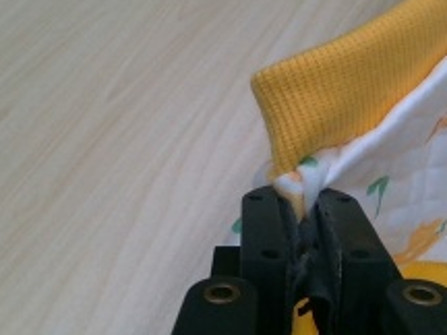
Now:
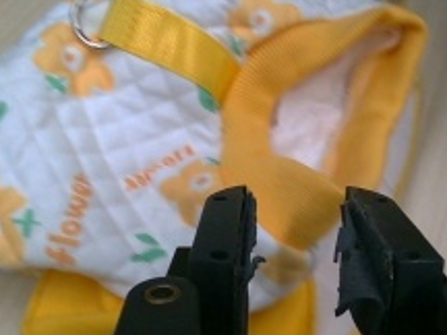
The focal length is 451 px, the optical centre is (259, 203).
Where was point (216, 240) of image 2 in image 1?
on the gripper
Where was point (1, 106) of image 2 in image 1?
hidden
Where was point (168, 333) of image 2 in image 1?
on the gripper
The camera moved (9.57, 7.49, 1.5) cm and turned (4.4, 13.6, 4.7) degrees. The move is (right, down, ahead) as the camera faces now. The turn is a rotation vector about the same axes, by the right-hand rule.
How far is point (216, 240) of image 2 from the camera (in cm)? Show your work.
Match in image 1: it moves with the camera, so can't triangulate
Depth by eye ≈ 8.2 cm
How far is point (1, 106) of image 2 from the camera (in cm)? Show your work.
Match in image 1: hidden, so can't triangulate
Depth by eye ≈ 15.6 cm
